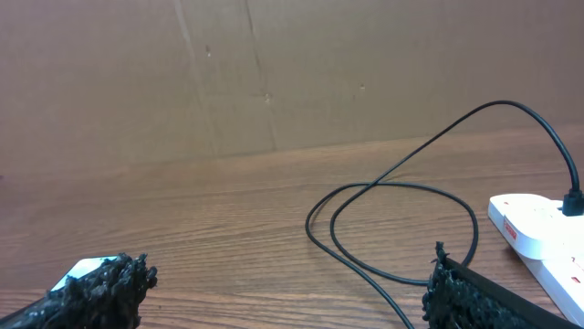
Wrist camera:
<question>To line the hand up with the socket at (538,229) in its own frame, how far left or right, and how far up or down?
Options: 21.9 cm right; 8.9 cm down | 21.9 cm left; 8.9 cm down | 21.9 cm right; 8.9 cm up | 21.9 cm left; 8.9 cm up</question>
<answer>21.9 cm right; 8.9 cm down</answer>
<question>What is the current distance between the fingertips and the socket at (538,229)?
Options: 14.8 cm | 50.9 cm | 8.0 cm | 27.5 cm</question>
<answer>27.5 cm</answer>
